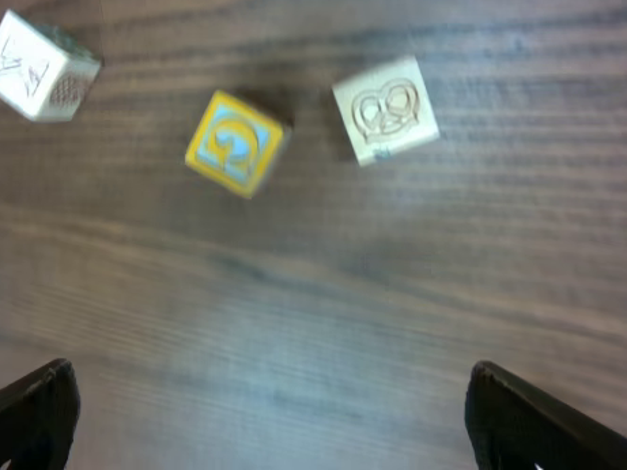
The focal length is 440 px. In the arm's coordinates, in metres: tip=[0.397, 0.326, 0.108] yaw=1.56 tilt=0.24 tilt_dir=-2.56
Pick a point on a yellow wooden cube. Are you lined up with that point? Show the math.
Yellow wooden cube: at (238, 142)
Where the gripper would land: (303, 244)
Offset right in the picture ≈ -0.024 m
Offset up in the picture ≈ 0.047 m
Picture right, in the arm's axes = (cos(yaw), sin(yaw)) = (cos(1.56), sin(1.56)) = (0.011, 1.000)
Picture up, in the arm's axes = (-sin(yaw), cos(yaw)) = (-1.000, 0.011)
Move = offset right × picture right + offset up × picture up = -0.024 × (0.011, 1.000) + 0.047 × (-1.000, 0.011) = (-0.047, -0.023) m
Goal = tip + move = (0.397, 0.326) + (-0.047, -0.023) = (0.350, 0.303) m
Length of the move = √((-0.047)² + (-0.023)²) = 0.052 m
Lined up (within 0.02 m)? 0.052 ≥ 0.02, so no
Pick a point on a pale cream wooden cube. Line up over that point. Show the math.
Pale cream wooden cube: at (38, 68)
Where the gripper would land: (303, 244)
Offset right in the picture ≈ -0.104 m
Offset up in the picture ≈ 0.074 m
Picture right, in the arm's axes = (cos(yaw), sin(yaw)) = (cos(1.56), sin(1.56)) = (0.011, 1.000)
Picture up, in the arm's axes = (-sin(yaw), cos(yaw)) = (-1.000, 0.011)
Move = offset right × picture right + offset up × picture up = -0.104 × (0.011, 1.000) + 0.074 × (-1.000, 0.011) = (-0.075, -0.103) m
Goal = tip + move = (0.397, 0.326) + (-0.075, -0.103) = (0.322, 0.223) m
Length of the move = √((-0.075)² + (-0.103)²) = 0.127 m
Lined up already (within 0.02 m)? 0.127 ≥ 0.02, so no
